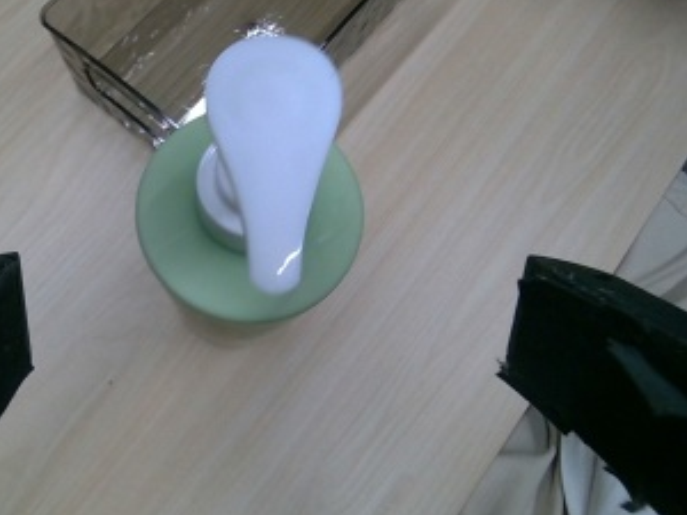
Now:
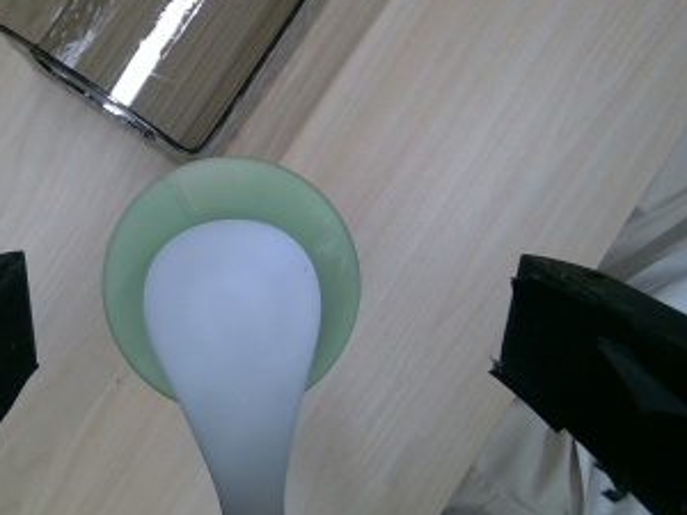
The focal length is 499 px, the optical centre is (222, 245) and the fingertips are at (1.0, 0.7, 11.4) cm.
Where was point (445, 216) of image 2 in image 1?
[438, 259]
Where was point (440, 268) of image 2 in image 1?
[433, 306]
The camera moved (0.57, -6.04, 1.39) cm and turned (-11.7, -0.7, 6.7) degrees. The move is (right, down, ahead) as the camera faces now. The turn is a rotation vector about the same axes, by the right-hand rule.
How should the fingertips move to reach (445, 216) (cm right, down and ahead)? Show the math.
Same point in image 1: (438, 259)
Lens distortion: small
Corrected for the turn = (438, 259) rotated by (11.7, 0.7, -6.7) degrees = (444, 130)
Parallax in y = 130 - 216 = -86 px
Pixels from centre = 130 - 245 = -115 px
Depth = (focal length · move down - pixels from centre · move ahead) / parallax = (499 · (-6.04) - (-115) · 1.39) / (-86) = (-3013.96 - (-159.85)) / (-86) = -2854.11 / (-86) = 33.2 cm
Right of the camera = (x - centre x) · depth / focal length = (445 - 222) · 33.2 / 499 = 14.8 cm
Down from the camera = (y - centre y) · depth / focal length = (216 - 245) · 33.2 / 499 = -1.9 cm
From the fingertips = (right, down, depth) - fingertips = (14.8, -1.9, 33.2) - (1.0, 0.7, 11.4) = (13.8, -2.6, 21.8) cm
Is that point where the fingertips would close? no
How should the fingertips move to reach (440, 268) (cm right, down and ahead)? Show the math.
Same point in image 1: (433, 306)
Lens distortion: small
Corrected for the turn = (433, 306) rotated by (11.7, 0.7, -6.7) degrees = (440, 178)
Parallax in y = 178 - 268 = -90 px
Pixels from centre = 178 - 245 = -67 px
Depth = (focal length · move down - pixels from centre · move ahead) / parallax = (499 · (-6.04) - (-67) · 1.39) / (-90) = (-3013.96 - (-93.13)) / (-90) = -2920.83 / (-90) = 32.5 cm
Right of the camera = (x - centre x) · depth / focal length = (440 - 222) · 32.5 / 499 = 14.2 cm
Down from the camera = (y - centre y) · depth / focal length = (268 - 245) · 32.5 / 499 = 1.5 cm
From the fingertips = (right, down, depth) - fingertips = (14.2, 1.5, 32.5) - (1.0, 0.7, 11.4) = (13.2, 0.8, 21.1) cm
Is that point where the fingertips would close? no
